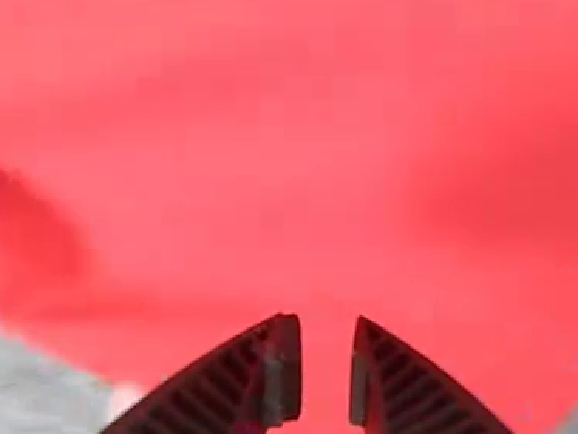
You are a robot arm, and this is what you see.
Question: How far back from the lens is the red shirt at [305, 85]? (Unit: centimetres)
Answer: 14.3 cm.

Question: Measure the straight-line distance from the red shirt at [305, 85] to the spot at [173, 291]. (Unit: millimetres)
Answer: 65 mm.

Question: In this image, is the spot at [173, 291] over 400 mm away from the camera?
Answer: No.

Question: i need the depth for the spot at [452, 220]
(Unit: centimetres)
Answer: 15.3 cm.

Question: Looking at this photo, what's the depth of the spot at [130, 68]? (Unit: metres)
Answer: 0.149 m.

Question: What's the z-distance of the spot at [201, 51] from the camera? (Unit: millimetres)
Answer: 144 mm.

